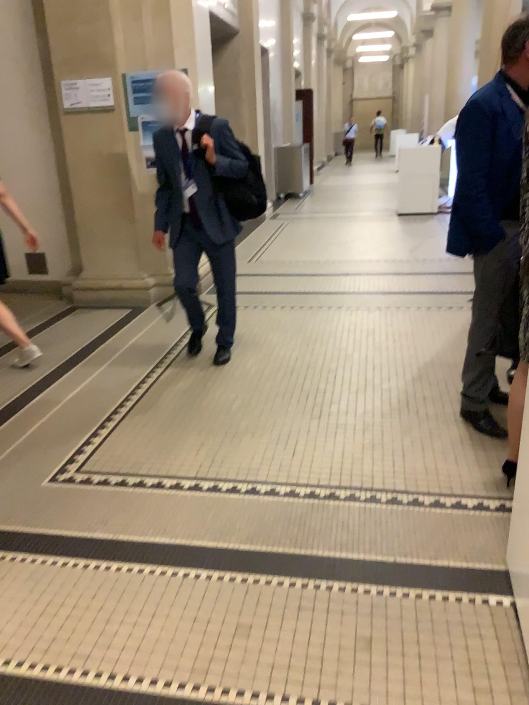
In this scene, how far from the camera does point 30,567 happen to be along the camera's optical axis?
81.1 inches

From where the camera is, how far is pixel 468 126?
2523 mm

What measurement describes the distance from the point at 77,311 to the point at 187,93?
227cm

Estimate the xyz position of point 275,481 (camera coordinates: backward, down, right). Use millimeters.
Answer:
(-2492, 580, 52)

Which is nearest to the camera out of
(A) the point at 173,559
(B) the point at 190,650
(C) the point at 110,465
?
(B) the point at 190,650

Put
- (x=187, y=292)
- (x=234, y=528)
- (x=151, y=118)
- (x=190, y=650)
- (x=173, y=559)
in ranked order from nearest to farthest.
(x=190, y=650), (x=173, y=559), (x=234, y=528), (x=187, y=292), (x=151, y=118)

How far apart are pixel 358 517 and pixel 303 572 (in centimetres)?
37

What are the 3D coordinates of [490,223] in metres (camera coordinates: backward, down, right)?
(-2.54, -0.52, 0.98)

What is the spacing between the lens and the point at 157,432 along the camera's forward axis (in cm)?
293

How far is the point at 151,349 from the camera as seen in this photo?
4016mm

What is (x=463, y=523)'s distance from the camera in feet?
7.15

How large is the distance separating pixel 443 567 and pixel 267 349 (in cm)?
217

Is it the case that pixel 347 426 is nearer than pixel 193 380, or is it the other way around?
pixel 347 426

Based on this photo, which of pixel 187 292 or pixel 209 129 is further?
pixel 187 292

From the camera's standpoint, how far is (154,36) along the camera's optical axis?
466cm

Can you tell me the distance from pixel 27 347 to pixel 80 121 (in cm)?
197

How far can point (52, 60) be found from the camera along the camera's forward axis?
4672 millimetres

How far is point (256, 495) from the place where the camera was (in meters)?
2.41

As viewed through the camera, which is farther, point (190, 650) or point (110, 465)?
point (110, 465)

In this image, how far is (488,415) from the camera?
2.80 meters

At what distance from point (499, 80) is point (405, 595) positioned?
2137 millimetres

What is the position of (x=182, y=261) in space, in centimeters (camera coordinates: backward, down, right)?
(-361, -51, -50)

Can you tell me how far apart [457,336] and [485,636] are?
2.65 metres
